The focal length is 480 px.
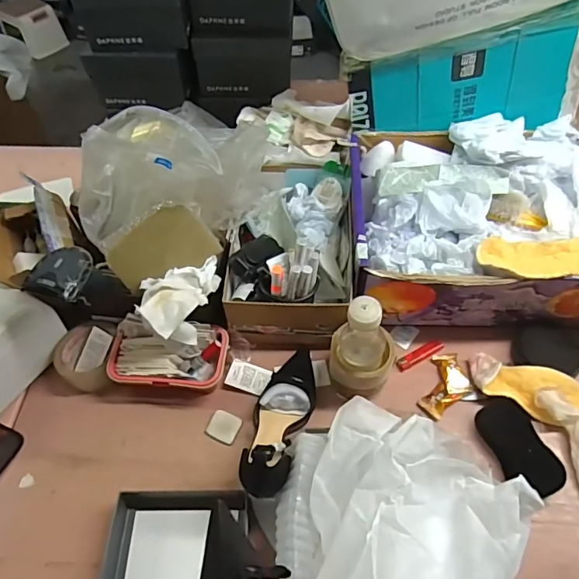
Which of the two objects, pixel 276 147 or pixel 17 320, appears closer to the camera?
pixel 17 320

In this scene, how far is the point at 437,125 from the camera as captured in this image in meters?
0.811

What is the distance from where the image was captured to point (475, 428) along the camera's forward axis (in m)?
0.673

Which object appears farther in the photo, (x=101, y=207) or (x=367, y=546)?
(x=101, y=207)

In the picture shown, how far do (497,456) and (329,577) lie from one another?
0.307 m

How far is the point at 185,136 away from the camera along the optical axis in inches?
25.79

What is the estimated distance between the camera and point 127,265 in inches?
27.95

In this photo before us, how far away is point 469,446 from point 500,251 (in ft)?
0.895

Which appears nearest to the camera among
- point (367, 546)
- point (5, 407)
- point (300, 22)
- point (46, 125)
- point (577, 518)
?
point (367, 546)

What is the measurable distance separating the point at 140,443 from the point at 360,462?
32.2 centimetres

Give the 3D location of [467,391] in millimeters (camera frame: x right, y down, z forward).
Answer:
(257, 147, 695)

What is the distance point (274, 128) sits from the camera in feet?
2.789

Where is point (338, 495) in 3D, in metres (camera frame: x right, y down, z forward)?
(0.055, 0.232, 0.542)

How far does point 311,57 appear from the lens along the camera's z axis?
2.482 m

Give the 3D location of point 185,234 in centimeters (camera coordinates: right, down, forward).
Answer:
(-15.3, -8.1, 70.6)

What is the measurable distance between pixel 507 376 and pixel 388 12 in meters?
0.532

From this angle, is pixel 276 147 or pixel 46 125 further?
pixel 46 125

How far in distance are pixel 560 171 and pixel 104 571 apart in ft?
2.708

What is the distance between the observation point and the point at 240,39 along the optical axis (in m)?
0.887

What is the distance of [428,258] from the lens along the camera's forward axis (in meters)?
0.667

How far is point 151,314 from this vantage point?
0.627 m

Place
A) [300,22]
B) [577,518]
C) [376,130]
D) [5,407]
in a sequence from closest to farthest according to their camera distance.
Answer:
[577,518], [5,407], [376,130], [300,22]

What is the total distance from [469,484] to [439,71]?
59.0 centimetres
